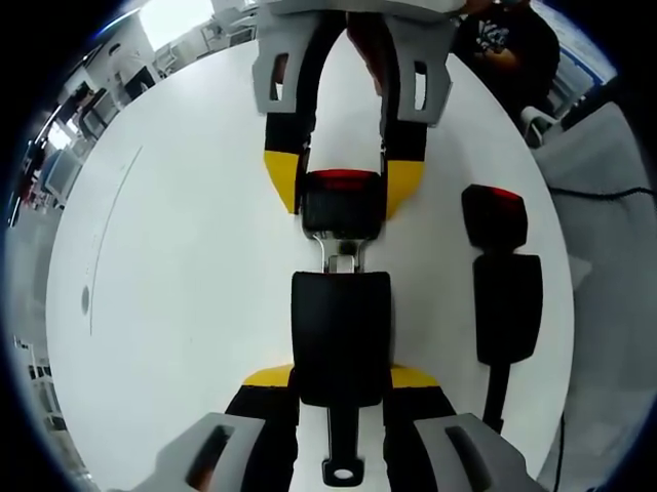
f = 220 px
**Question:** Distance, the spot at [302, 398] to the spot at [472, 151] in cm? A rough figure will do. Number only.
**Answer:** 25

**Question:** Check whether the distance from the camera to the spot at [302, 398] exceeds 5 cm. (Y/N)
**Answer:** Y

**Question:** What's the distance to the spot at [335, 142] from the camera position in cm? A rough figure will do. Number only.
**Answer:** 17

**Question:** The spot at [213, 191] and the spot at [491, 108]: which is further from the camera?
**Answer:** spot at [491, 108]

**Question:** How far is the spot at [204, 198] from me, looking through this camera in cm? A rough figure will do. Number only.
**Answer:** 16

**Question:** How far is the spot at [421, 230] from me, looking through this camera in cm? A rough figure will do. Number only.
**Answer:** 15

